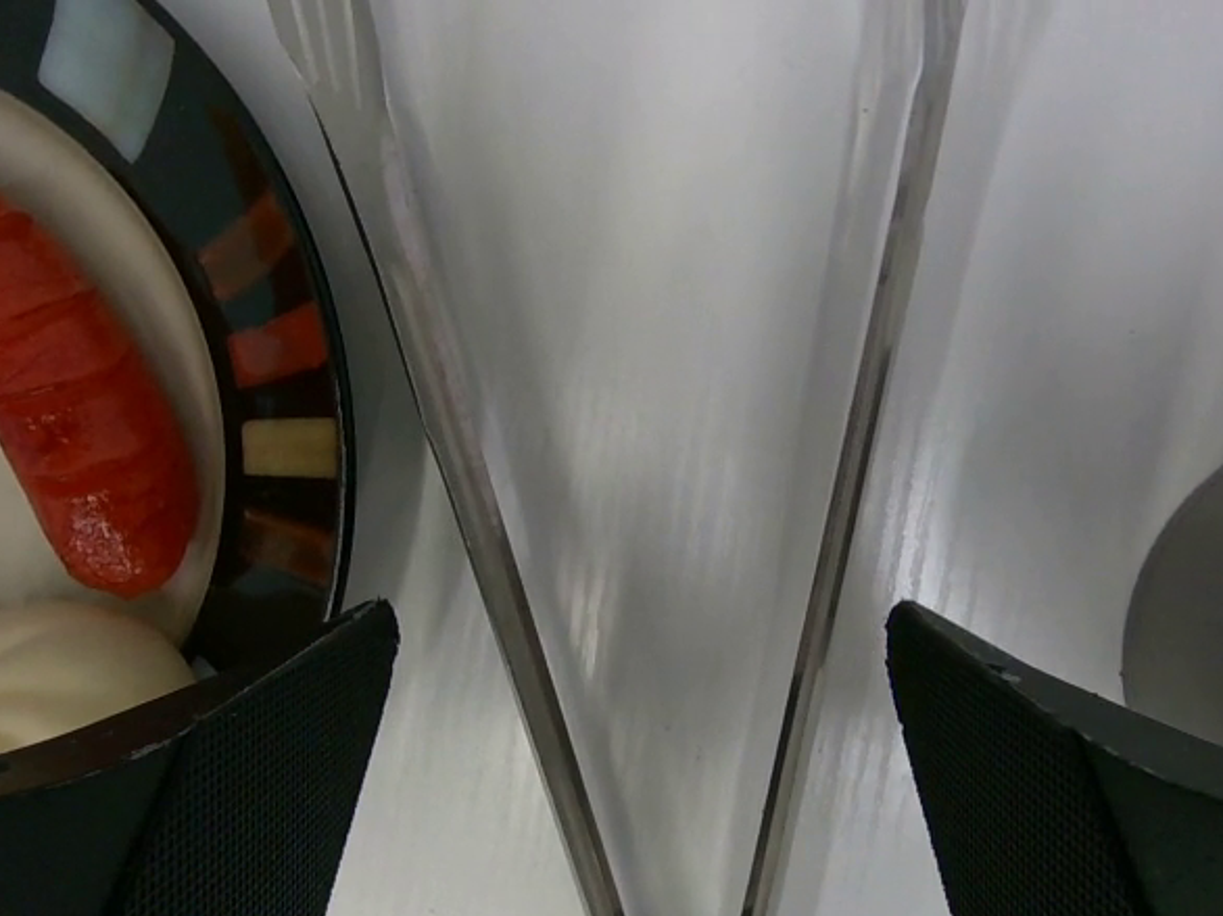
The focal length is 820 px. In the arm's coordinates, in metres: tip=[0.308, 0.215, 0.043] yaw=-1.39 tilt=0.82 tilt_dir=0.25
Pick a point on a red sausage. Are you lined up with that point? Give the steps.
Red sausage: pixel (82, 418)
Going straight down, the gripper lands at: (646, 594)
Error right in the picture ≈ -0.101 m
Error up in the picture ≈ 0.036 m
Picture right, in the arm's axes = (cos(yaw), sin(yaw)) = (cos(-1.39), sin(-1.39)) = (0.180, -0.984)
Picture up, in the arm's axes = (-sin(yaw), cos(yaw)) = (0.984, 0.180)
Move = error right × picture right + error up × picture up = -0.101 × (0.180, -0.984) + 0.036 × (0.984, 0.180) = (0.017, 0.106) m
Target = tip + move = (0.308, 0.215) + (0.017, 0.106) = (0.325, 0.321) m
Distance to move = √(0.017² + 0.106²) = 0.107 m
Lined up (within 0.02 m)? 0.107 ≥ 0.02, so no
